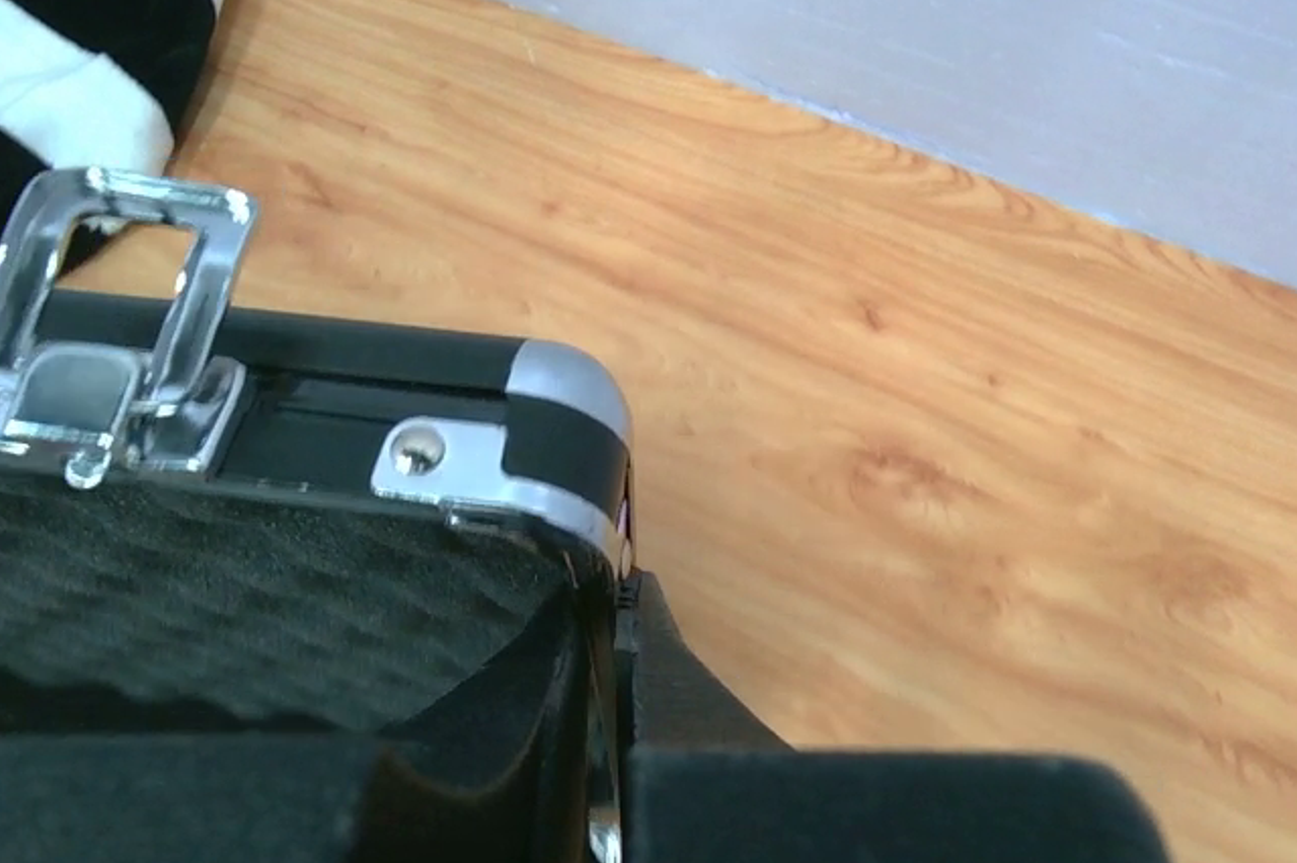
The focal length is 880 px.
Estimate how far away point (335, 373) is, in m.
0.117
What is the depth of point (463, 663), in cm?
17.6
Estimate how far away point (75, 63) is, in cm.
40.5
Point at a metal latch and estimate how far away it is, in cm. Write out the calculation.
Pixel: (96, 408)
Endpoints: (85, 486), (132, 176)
Span in pixels = √((132 - 85)² + (486 - 176)²) = 314 px
True span ≈ 4.0 cm
Distance = focal length · true span / span in pixels = 880 · 4.0 / 314 = 11.2 cm
